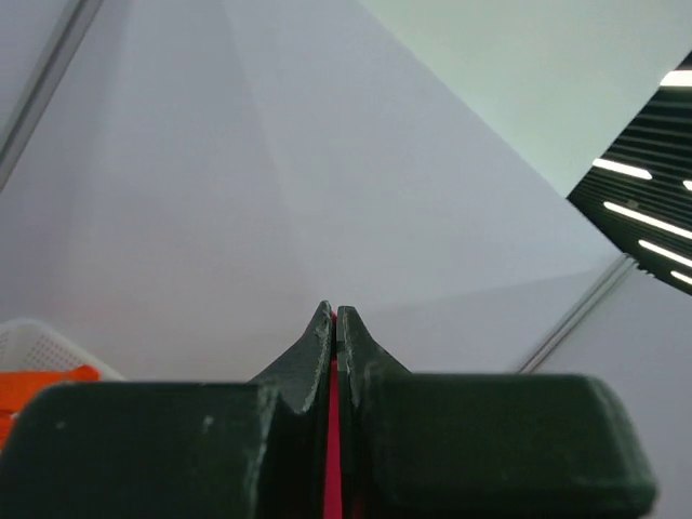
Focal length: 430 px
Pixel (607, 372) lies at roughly 102.7 centimeters from the camera.
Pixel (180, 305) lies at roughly 86.0 centimeters from the camera.
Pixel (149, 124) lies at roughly 72.4 centimeters from the camera.
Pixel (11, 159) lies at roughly 68.4 centimeters from the camera.
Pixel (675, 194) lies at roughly 255.3 centimeters from the camera.
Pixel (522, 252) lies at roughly 98.8 centimeters from the camera.
